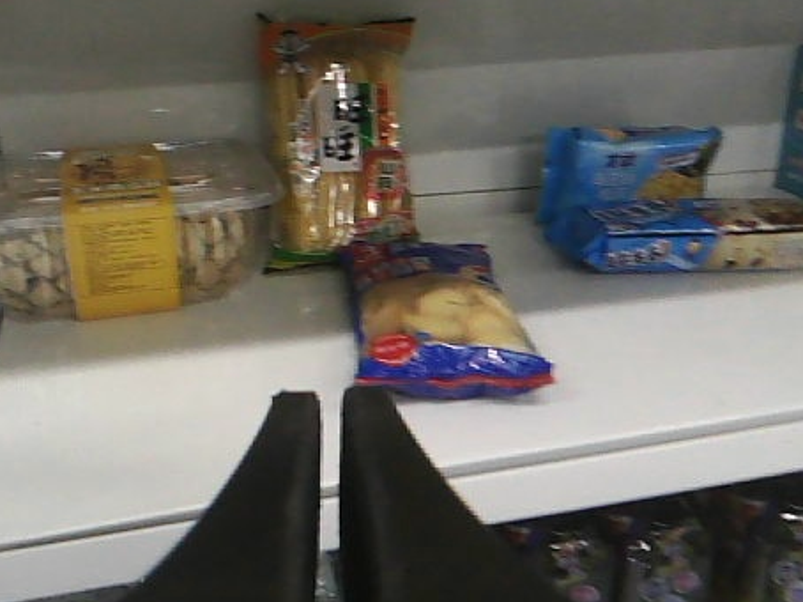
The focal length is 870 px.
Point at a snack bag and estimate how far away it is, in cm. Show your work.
Location: (331, 77)
Edge pixels: (335, 26), (339, 247)
Size in the image = √((339 - 335)² + (247 - 26)²) = 221 px
Actual size ≈ 18.0 cm
Distance = focal length · actual size / size in the image = 870 · 18.0 / 221 = 70.9 cm
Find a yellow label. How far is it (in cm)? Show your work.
Location: (119, 215)
Edge pixels: (66, 236), (175, 223)
Size in the image = √((175 - 66)² + (236 - 223)²) = 110 px
Actual size ≈ 7.2 cm
Distance = focal length · actual size / size in the image = 870 · 7.2 / 110 = 56.9 cm
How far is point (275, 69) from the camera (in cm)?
69.9
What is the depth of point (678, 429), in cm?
50.3
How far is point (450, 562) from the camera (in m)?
0.076
